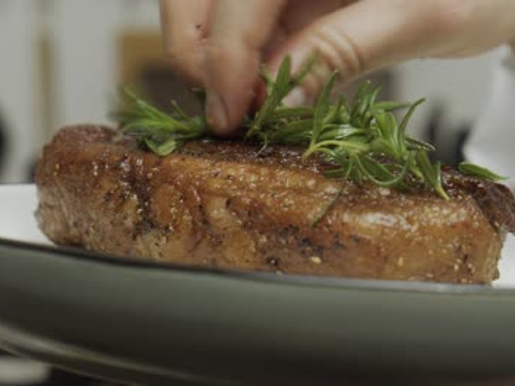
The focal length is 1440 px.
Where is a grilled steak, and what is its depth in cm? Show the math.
Position in the image: (264, 214)
Edge pixels: (40, 183), (514, 231)
Apparent size = √((514 − 40)² + (231 − 183)²) = 476 px
True size ≈ 15.7 cm
Depth = focal length × true size / apparent size = 1440 × 15.7 / 476 = 47.5 cm
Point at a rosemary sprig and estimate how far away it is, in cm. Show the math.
Position in the image: (318, 130)
Edge pixels: (128, 107), (499, 177)
Apparent size = √((499 − 128)² + (177 − 107)²) = 378 px
True size ≈ 13.0 cm
Depth = focal length × true size / apparent size = 1440 × 13.0 / 378 = 49.5 cm
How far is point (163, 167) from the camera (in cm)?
49.6
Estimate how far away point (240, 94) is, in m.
0.526
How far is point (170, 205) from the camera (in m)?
0.487
